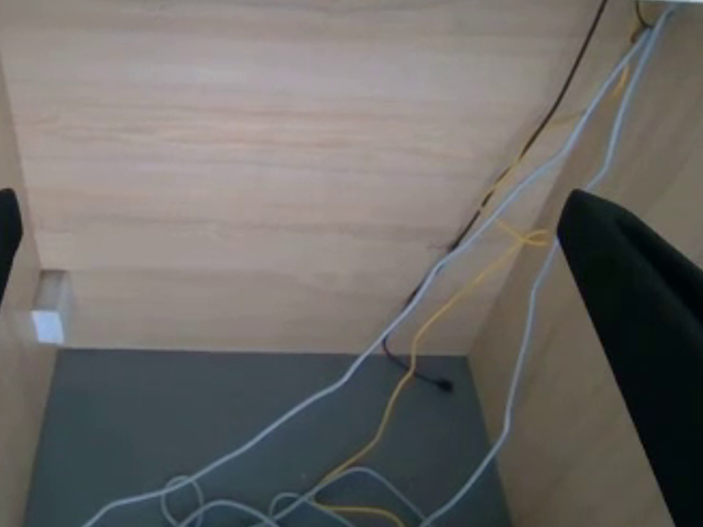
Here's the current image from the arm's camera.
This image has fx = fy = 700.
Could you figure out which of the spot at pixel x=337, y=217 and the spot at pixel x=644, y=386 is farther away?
the spot at pixel x=337, y=217
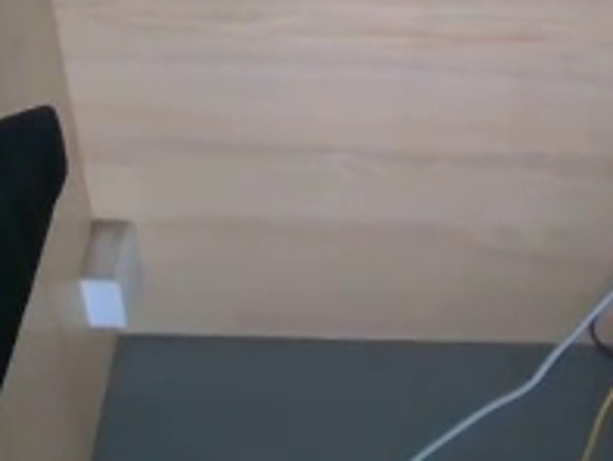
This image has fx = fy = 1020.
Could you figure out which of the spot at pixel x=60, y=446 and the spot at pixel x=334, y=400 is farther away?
the spot at pixel x=334, y=400
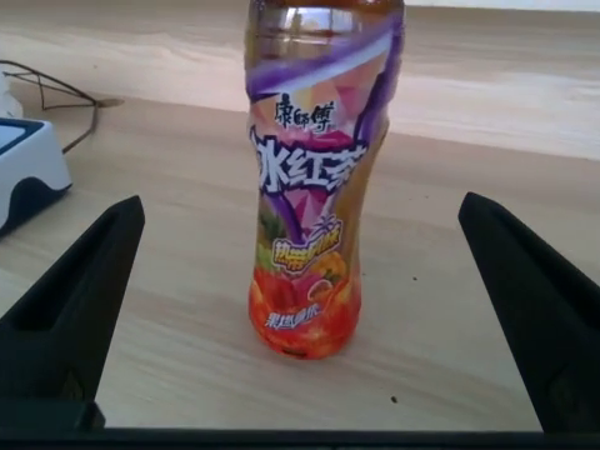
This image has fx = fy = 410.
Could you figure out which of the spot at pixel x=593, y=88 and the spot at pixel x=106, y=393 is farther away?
the spot at pixel x=593, y=88
